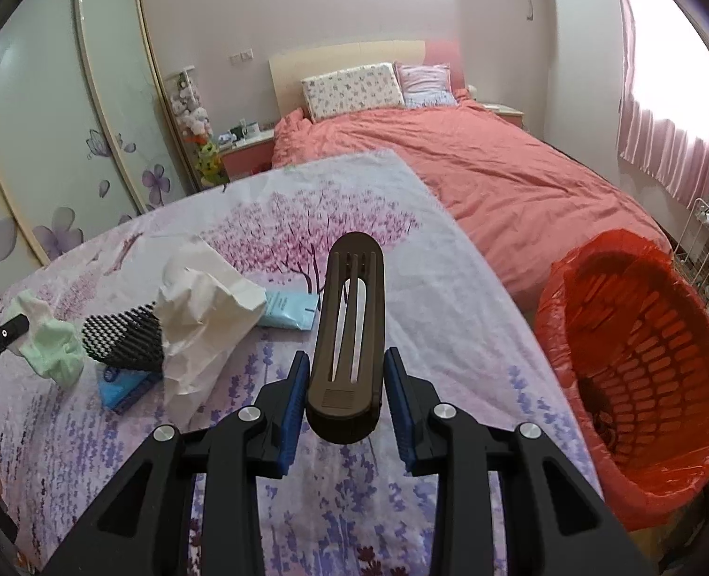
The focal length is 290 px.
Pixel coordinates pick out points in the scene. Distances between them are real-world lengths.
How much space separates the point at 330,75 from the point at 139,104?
135.1 cm

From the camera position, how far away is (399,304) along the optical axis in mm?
199

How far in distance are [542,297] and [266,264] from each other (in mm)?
243

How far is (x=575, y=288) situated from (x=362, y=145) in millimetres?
1225

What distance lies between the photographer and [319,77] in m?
1.605

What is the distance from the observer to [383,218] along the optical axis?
0.279 meters

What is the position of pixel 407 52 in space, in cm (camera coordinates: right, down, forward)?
(41.8, -178.2, 162.7)

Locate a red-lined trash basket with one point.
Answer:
[630,356]

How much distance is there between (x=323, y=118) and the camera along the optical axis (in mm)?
1680

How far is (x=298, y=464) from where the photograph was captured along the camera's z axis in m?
0.130

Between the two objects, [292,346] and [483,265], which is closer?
[292,346]

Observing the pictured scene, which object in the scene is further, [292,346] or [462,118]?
[462,118]

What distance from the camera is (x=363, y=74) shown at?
5.324ft

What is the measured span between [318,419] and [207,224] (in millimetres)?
324

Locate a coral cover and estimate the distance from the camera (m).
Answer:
(489, 178), 0.889 m

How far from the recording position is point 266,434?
0.069m

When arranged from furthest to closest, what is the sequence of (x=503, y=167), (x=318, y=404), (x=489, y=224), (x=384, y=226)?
(x=503, y=167) > (x=489, y=224) > (x=384, y=226) > (x=318, y=404)

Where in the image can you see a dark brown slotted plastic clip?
[349, 327]

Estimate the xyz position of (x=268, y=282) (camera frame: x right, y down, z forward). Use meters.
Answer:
(-0.072, -0.004, 0.235)

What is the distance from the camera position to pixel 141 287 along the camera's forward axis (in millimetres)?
259
